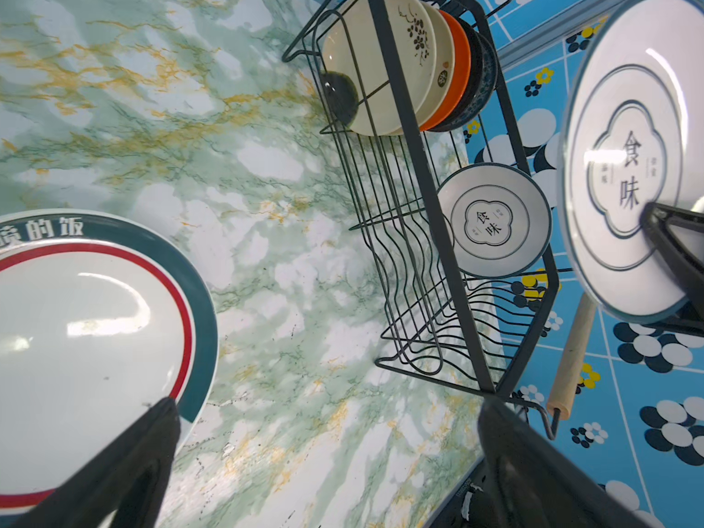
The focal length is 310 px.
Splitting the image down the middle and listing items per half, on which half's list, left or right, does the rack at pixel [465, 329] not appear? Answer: left
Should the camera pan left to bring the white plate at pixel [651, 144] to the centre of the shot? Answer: no
